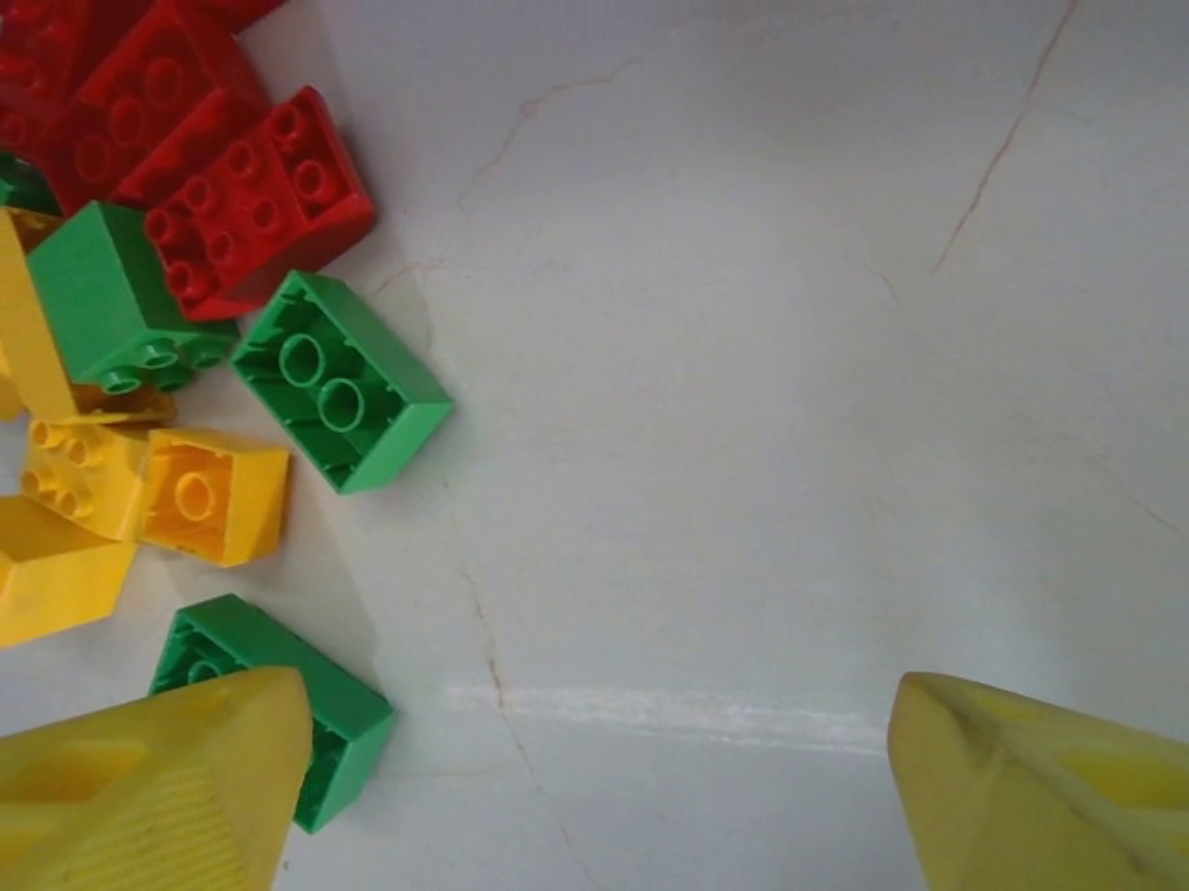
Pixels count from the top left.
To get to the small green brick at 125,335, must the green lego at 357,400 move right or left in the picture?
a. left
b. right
a
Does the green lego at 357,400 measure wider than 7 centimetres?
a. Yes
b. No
b
